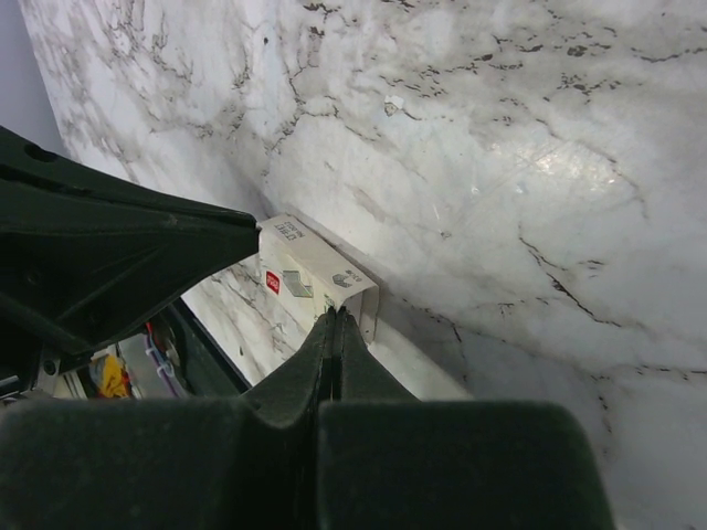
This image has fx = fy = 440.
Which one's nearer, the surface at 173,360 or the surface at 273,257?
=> the surface at 273,257
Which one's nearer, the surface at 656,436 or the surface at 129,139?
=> the surface at 656,436
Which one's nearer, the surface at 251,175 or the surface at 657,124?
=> the surface at 657,124
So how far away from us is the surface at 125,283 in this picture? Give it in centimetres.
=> 16.6cm
